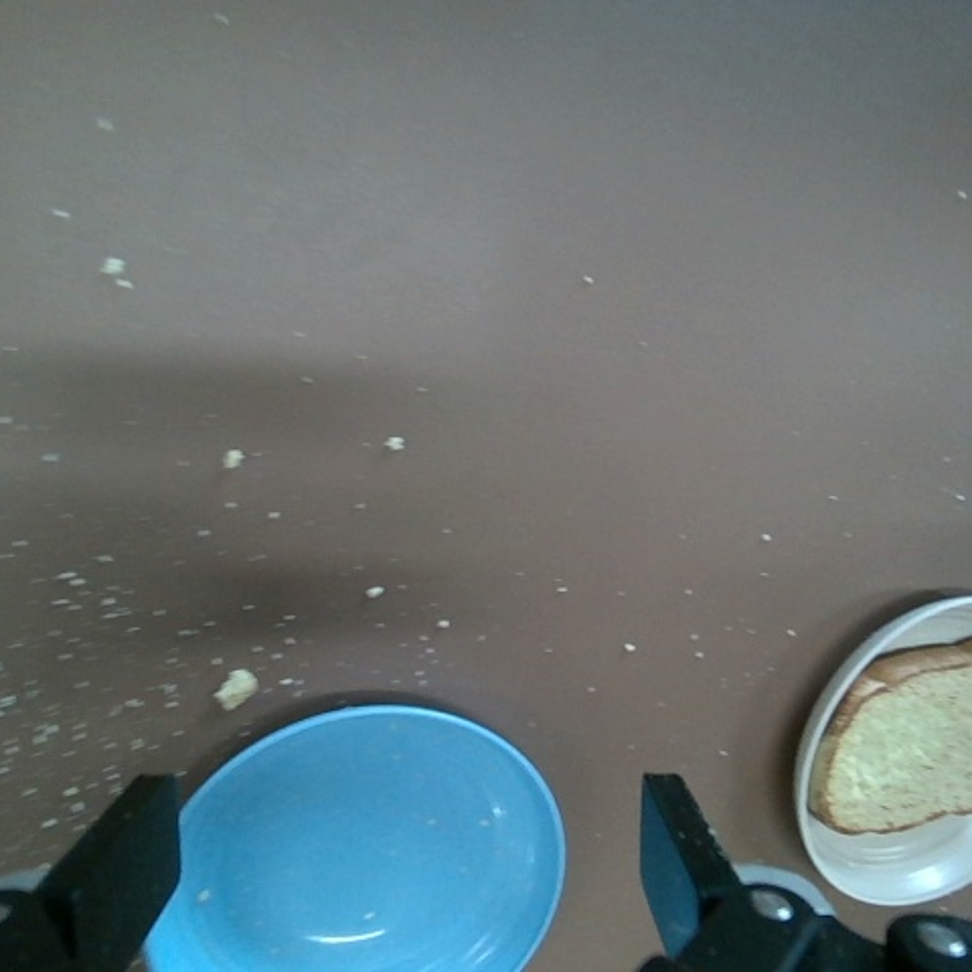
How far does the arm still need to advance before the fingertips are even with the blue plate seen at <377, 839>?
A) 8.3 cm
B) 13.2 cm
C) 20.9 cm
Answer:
C)
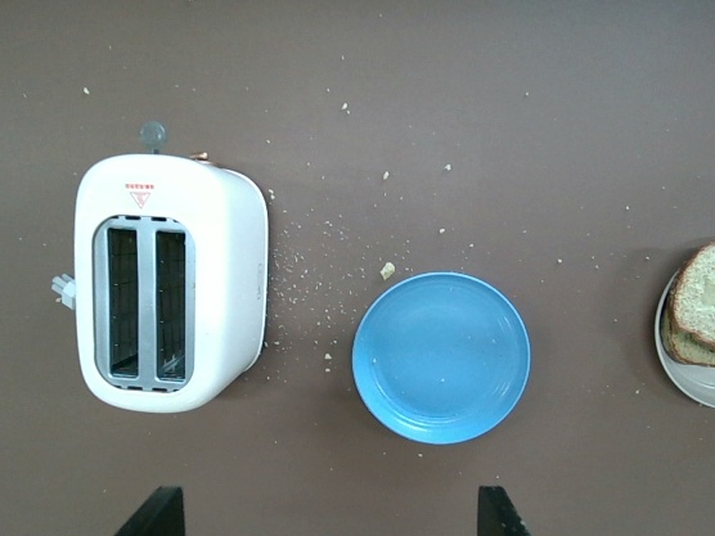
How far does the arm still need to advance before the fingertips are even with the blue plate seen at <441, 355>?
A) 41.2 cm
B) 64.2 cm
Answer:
A)
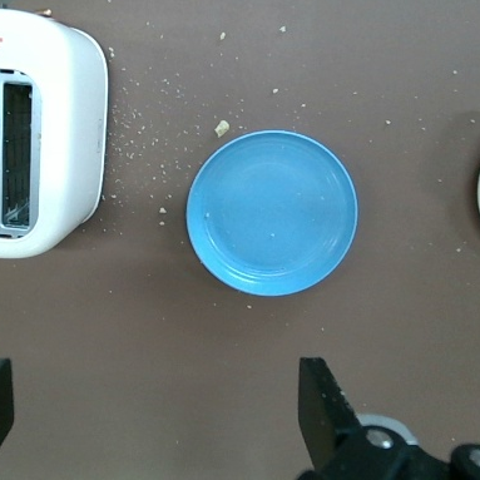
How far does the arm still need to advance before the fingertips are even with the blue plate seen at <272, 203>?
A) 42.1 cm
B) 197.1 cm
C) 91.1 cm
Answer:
A)
